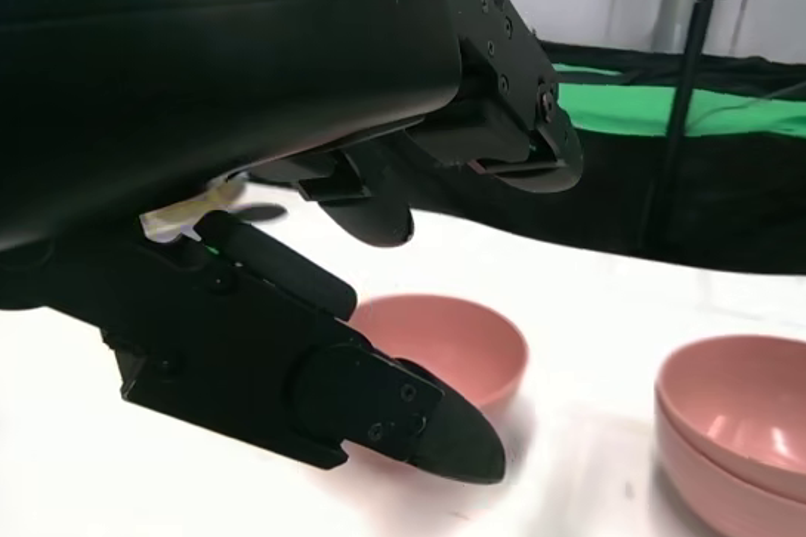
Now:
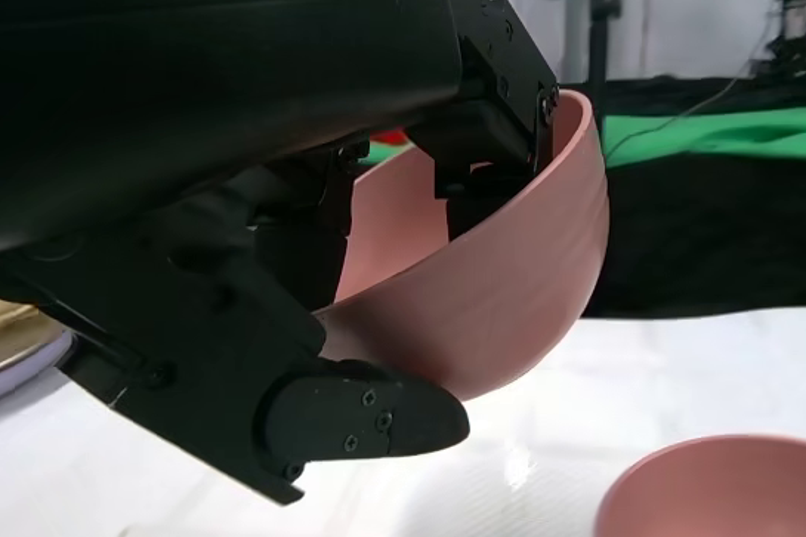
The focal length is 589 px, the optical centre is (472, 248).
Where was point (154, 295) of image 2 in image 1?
on the gripper
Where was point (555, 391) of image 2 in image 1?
[620, 307]
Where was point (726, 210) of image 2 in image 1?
[793, 190]
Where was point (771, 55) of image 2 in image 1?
out of view
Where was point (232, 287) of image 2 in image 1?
on the gripper
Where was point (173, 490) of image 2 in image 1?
hidden
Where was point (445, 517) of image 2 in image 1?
[531, 373]
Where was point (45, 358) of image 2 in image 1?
hidden
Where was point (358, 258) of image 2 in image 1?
hidden
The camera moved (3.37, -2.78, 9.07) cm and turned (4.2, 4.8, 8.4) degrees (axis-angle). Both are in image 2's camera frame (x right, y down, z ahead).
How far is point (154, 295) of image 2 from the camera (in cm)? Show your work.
In image 1: it moves with the camera, so can't triangulate
Depth ≈ 8.2 cm
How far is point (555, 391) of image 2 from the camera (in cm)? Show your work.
In image 1: (620, 307)
Lens distortion: small
With the camera's turn undone = (620, 307) rotated by (-4.2, -4.8, -8.4) degrees = (580, 331)
Shift in y = 331 - 391 = -60 px
Pixels from centre = 331 - 248 = 83 px
Depth = (focal length * move down - pixels from centre * move ahead) / shift = (589 * (-2.78) - 83 * 9.07) / (-60) = (-1637.42 - 752.81) / (-60) = -2390.23 / (-60) = 39.8 cm
